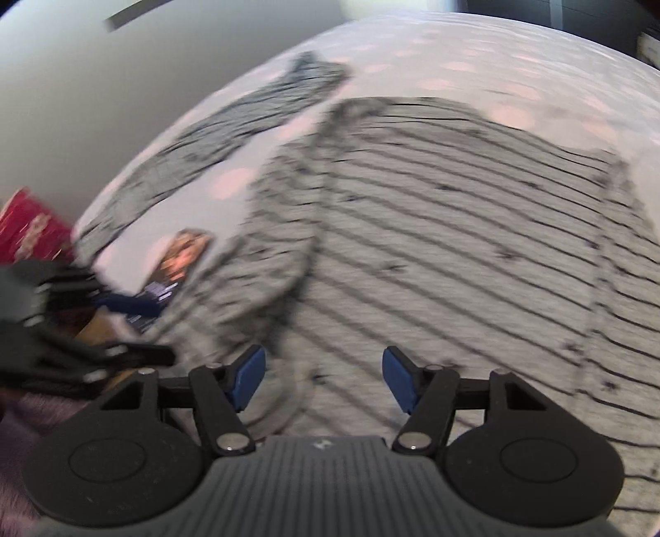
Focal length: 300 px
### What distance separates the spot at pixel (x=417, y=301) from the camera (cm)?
25.0 centimeters

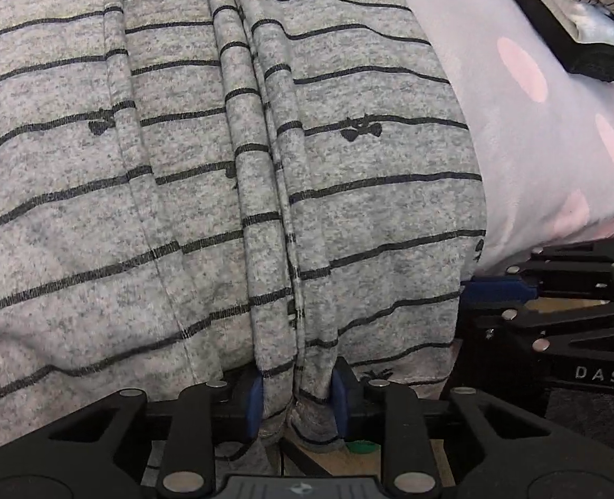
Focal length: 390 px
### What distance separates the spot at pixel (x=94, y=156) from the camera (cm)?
11.0 centimeters

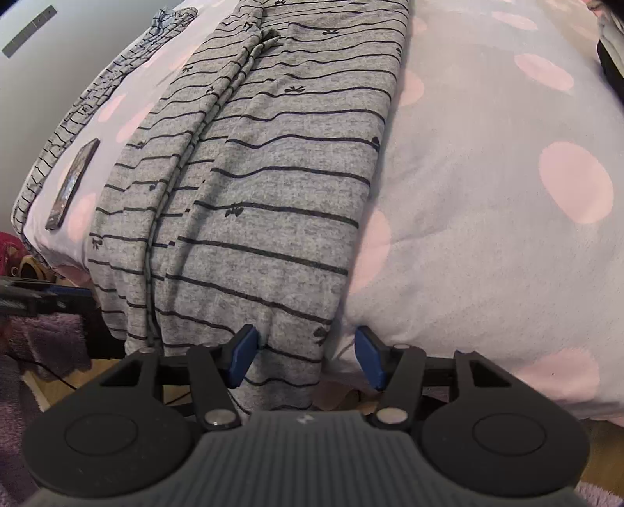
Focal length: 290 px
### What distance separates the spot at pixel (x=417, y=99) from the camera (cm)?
18.6 centimeters

